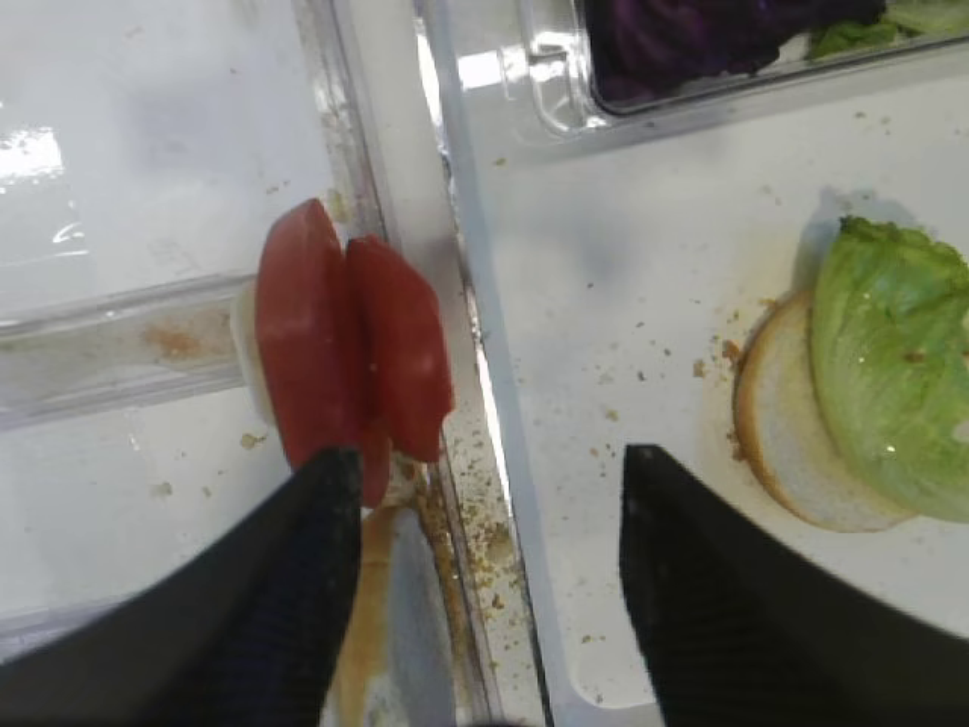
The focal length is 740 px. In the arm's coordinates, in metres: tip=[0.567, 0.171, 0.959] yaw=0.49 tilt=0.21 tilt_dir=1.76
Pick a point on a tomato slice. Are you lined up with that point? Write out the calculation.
Tomato slice: pixel (395, 299)
Where the gripper would land: (461, 344)
Offset right in the image ≈ -0.018 m
Offset up in the image ≈ 0.026 m
Image right, in the arm's axes = (cos(yaw), sin(yaw)) = (cos(0.49), sin(0.49)) = (0.882, 0.471)
Image up, in the arm's axes = (-sin(yaw), cos(yaw)) = (-0.471, 0.882)
Move = offset right × image right + offset up × image up = -0.018 × (0.882, 0.471) + 0.026 × (-0.471, 0.882) = (-0.028, 0.014) m
Goal = tip + move = (0.567, 0.171) + (-0.028, 0.014) = (0.539, 0.185) m
Length of the move = √((-0.028)² + 0.014²) = 0.031 m
Lined up (within 0.02 m)? 0.031 ≥ 0.02, so no
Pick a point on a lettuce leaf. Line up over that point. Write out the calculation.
Lettuce leaf: pixel (889, 336)
Where the gripper would land: (461, 344)
Offset right in the image ≈ 0.127 m
Offset up in the image ≈ 0.007 m
Image right, in the arm's axes = (cos(yaw), sin(yaw)) = (cos(0.49), sin(0.49)) = (0.882, 0.471)
Image up, in the arm's axes = (-sin(yaw), cos(yaw)) = (-0.471, 0.882)
Move = offset right × image right + offset up × image up = 0.127 × (0.882, 0.471) + 0.007 × (-0.471, 0.882) = (0.109, 0.066) m
Goal = tip + move = (0.567, 0.171) + (0.109, 0.066) = (0.676, 0.237) m
Length of the move = √(0.109² + 0.066²) = 0.127 m
Lined up to begin with (within 0.02 m)? 0.127 ≥ 0.02, so no
